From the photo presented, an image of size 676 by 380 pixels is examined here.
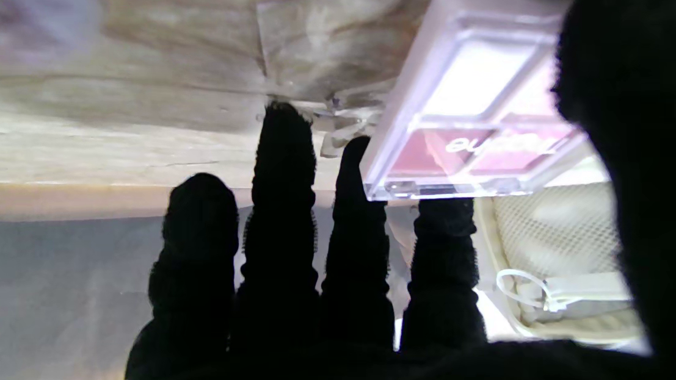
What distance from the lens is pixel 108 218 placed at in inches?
12.80

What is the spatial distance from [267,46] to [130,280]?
0.335 metres

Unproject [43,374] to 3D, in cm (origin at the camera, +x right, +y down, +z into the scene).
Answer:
(-24.6, 15.5, 26.9)

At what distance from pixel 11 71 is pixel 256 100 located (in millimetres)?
67

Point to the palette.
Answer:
(474, 119)

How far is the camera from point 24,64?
0.083 meters

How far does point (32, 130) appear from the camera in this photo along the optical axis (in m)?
0.140

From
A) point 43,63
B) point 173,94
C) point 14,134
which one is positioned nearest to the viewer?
point 43,63

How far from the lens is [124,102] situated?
11.3 cm

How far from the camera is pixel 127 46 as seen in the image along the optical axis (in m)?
0.076

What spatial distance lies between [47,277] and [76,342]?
0.207 ft

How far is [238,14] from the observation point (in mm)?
65

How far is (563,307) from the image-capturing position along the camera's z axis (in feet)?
0.703

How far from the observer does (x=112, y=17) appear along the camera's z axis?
65 millimetres

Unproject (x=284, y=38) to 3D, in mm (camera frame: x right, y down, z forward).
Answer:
(-12, -34, 74)

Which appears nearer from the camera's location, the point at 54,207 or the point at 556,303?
the point at 556,303

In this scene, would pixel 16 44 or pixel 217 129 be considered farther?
pixel 217 129

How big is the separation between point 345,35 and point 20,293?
357 millimetres
